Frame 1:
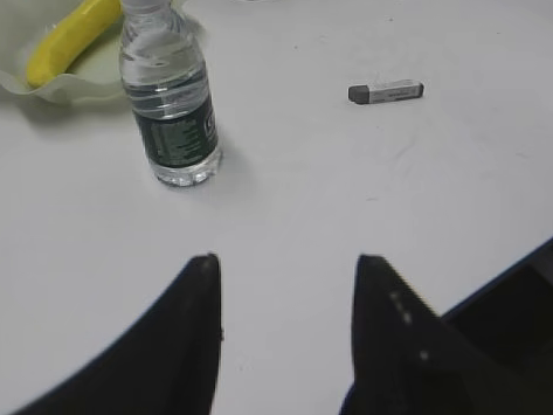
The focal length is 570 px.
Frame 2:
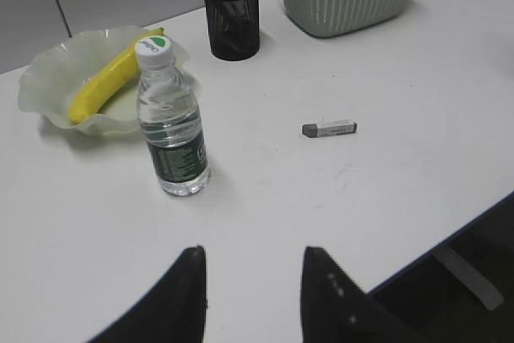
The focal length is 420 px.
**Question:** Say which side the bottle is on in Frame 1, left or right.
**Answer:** left

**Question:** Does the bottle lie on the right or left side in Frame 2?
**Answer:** left

